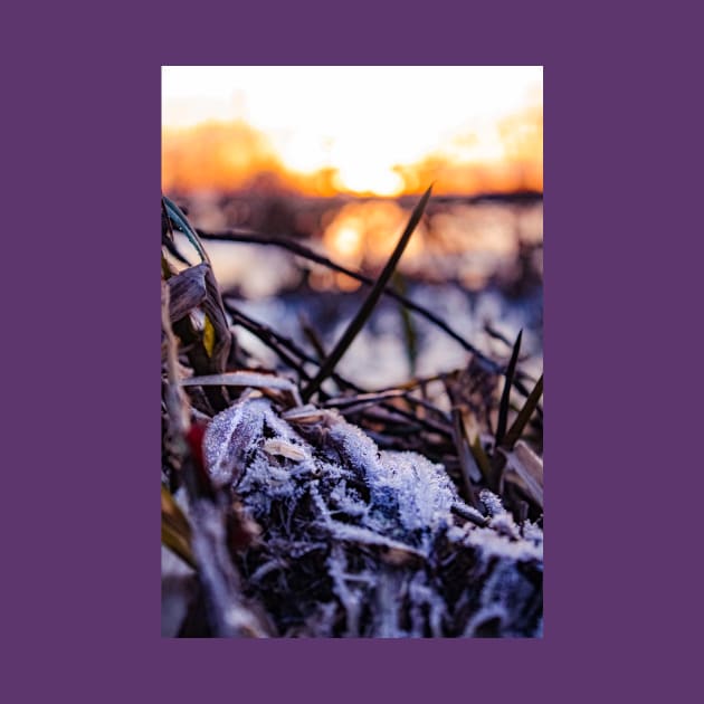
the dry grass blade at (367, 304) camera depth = 51cm
